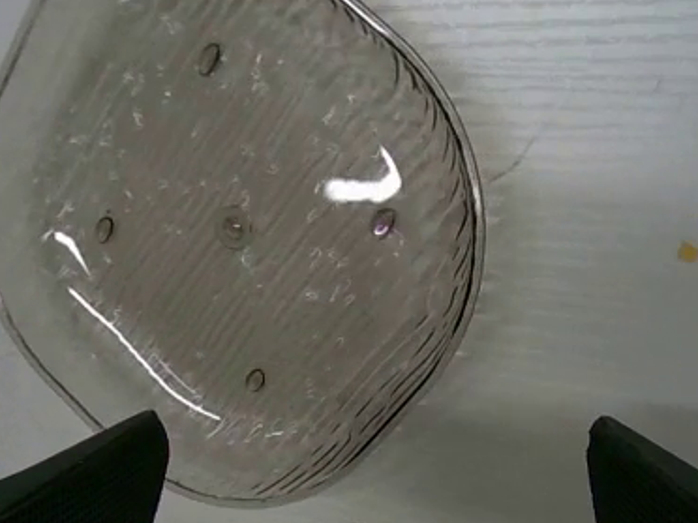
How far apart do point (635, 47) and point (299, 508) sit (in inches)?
6.28

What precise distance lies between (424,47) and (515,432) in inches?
3.99

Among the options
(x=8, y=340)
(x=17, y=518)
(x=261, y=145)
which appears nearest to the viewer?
(x=17, y=518)

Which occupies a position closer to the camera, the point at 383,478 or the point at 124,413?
the point at 383,478

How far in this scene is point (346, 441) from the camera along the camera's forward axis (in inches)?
8.21

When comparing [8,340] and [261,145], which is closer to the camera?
[261,145]

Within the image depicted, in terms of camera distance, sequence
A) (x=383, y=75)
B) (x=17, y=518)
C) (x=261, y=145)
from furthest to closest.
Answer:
(x=261, y=145) > (x=383, y=75) > (x=17, y=518)

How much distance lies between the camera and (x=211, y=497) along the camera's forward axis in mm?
236

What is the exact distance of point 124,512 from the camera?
124mm

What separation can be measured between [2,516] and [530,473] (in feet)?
0.459

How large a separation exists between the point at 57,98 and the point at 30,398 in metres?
0.107

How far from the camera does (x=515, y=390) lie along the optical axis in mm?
190

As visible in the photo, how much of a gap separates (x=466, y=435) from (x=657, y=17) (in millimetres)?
114

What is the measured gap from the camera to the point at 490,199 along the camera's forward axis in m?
0.184

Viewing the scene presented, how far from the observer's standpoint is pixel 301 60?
194 mm

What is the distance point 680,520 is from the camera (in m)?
0.093

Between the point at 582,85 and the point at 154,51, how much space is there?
11.4cm

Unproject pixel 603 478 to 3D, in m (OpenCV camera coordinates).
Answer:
(0.047, 0.040, 0.130)

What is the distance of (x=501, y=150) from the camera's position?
182mm

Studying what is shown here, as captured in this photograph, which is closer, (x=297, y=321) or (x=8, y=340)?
(x=297, y=321)

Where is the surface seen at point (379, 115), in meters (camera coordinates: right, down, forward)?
(0.008, -0.036, 0.188)

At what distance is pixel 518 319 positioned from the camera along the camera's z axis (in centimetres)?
18.7

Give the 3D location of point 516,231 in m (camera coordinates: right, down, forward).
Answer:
(0.042, -0.007, 0.183)
